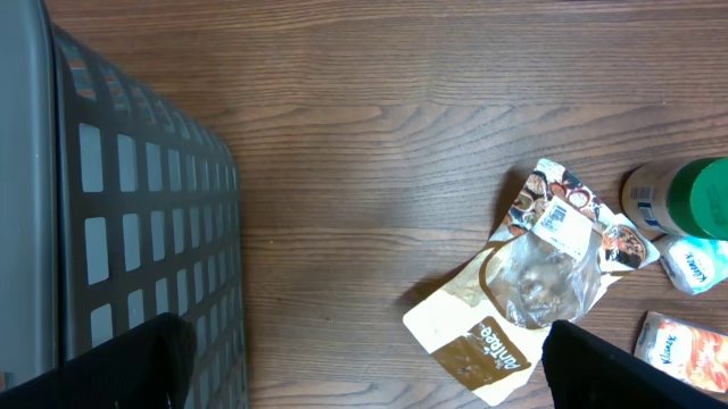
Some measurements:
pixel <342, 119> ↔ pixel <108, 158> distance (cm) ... 25.3
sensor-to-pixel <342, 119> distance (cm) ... 37.3
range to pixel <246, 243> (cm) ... 38.3
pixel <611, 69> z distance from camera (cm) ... 35.9
